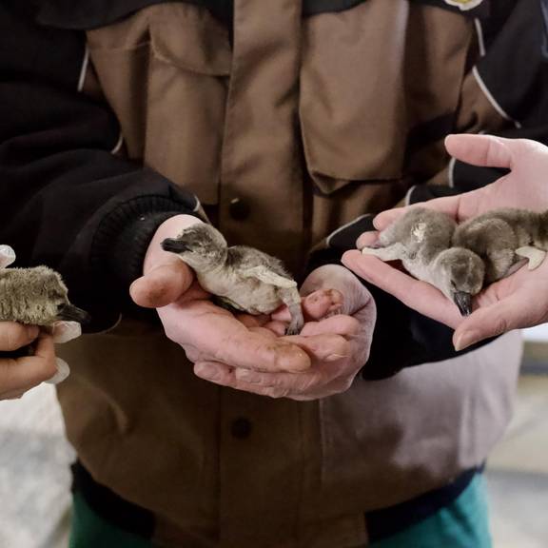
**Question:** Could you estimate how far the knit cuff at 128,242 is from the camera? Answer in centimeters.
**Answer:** 98.8 cm

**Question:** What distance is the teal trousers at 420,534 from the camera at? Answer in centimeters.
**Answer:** 120.4 cm

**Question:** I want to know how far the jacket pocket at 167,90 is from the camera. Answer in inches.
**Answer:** 42.2 in

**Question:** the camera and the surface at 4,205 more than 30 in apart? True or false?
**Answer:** True

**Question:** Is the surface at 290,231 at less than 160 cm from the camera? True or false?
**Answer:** True

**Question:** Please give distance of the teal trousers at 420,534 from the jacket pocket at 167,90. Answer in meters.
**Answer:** 0.534 m

